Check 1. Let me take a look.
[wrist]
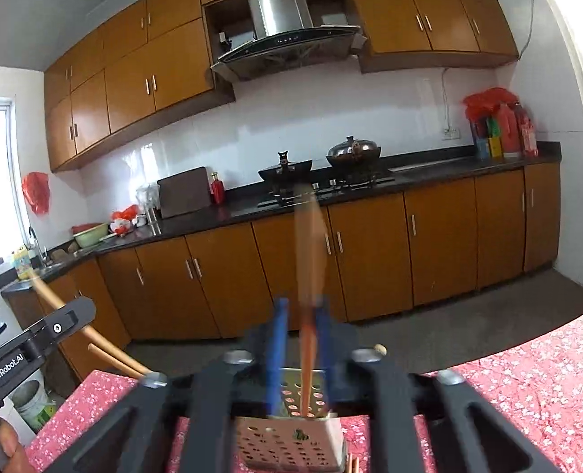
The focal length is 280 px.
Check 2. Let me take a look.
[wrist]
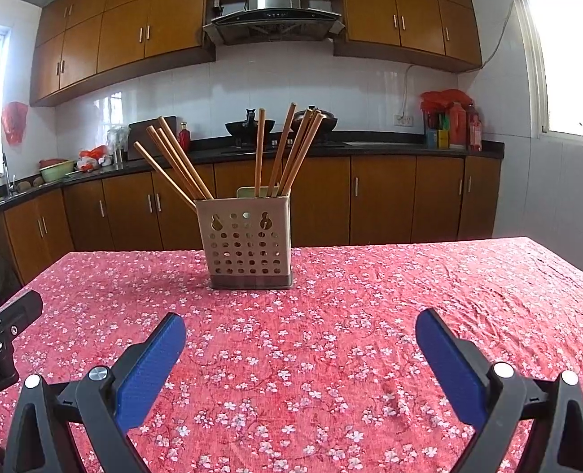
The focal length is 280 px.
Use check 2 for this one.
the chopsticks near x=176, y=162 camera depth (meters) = 0.33
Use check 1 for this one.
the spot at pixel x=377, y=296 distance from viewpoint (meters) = 1.39
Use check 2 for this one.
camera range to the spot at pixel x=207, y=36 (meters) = 1.39
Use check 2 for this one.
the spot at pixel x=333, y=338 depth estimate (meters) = 0.30
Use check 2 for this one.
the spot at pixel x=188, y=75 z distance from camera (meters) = 1.70
